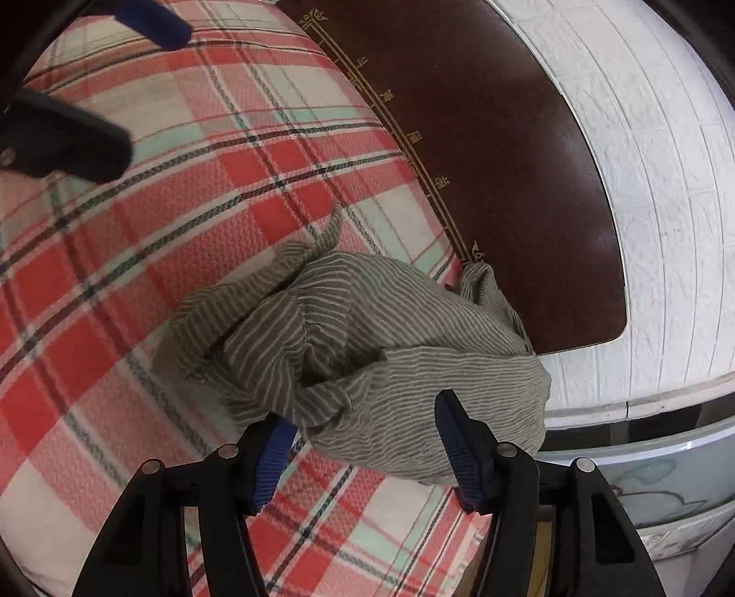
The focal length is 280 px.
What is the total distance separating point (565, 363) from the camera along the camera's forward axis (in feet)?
1.65

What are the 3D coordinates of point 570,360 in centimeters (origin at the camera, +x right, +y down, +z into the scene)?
(43.7, 9.0, 49.2)

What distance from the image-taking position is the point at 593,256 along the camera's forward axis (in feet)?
1.07

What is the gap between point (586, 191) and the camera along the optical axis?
10.92 inches

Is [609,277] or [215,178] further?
[609,277]

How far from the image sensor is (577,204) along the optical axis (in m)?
0.30

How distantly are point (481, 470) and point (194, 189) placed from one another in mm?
213

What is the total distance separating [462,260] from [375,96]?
0.982ft

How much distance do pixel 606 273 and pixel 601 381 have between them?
11.70 inches

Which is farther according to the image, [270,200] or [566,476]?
[270,200]

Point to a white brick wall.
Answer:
(657, 184)

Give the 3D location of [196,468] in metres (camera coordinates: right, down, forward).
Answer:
(-0.053, 0.046, 0.066)

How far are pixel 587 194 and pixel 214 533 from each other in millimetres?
473

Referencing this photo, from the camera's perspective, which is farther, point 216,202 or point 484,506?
point 216,202

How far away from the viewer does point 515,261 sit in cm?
40.0

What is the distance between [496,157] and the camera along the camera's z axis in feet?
1.04

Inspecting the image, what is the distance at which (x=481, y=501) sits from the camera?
0.200ft

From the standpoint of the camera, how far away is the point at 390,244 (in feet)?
0.96
